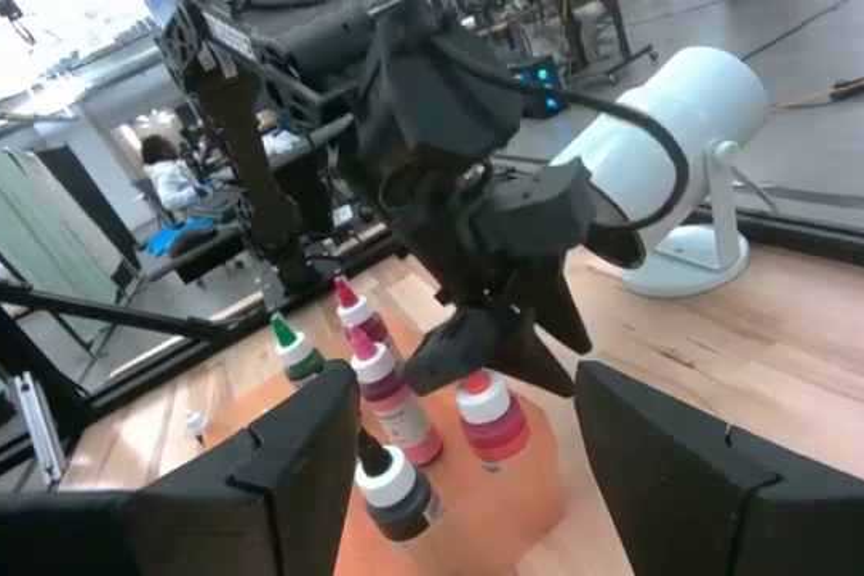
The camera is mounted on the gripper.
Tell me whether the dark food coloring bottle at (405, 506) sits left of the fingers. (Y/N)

Y

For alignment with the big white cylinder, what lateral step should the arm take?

right by 0.193 m

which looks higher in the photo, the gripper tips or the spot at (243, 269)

the spot at (243, 269)

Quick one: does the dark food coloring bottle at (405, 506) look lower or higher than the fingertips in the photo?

lower

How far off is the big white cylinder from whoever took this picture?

approx. 0.371 m

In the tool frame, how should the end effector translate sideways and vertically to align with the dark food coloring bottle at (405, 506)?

left by 0.018 m / down by 0.127 m

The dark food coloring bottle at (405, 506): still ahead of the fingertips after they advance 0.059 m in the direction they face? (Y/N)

Y

